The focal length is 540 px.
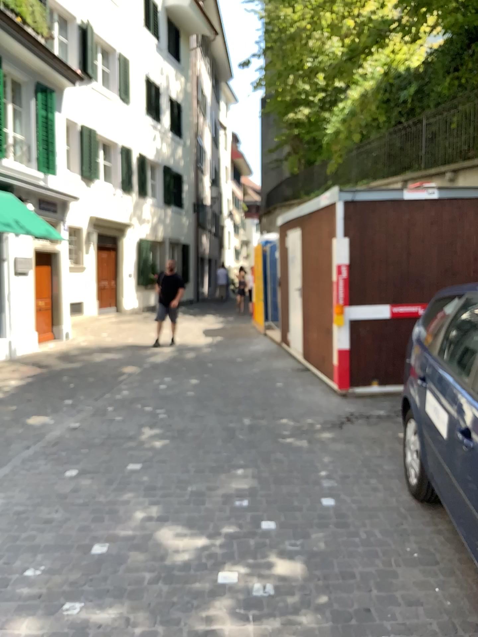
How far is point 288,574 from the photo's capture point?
2.77 m

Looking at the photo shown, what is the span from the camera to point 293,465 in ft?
14.0

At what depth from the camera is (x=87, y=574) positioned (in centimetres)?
284

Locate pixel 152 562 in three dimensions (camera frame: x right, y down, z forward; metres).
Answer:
(-0.48, 1.34, 2.93)

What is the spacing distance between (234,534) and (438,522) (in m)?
1.23

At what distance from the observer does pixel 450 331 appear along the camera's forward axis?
3152 millimetres

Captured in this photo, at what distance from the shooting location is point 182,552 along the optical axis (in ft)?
9.91

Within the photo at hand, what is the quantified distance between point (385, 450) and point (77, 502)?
2.45 m

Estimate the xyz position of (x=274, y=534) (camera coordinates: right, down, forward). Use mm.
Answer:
(200, 1289, 3184)

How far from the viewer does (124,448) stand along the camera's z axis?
473 centimetres

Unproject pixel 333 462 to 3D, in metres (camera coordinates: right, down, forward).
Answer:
(0.74, 1.16, 4.27)

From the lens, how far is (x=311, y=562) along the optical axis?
2.88m

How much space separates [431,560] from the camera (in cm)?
286

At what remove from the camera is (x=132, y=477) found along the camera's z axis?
409 cm
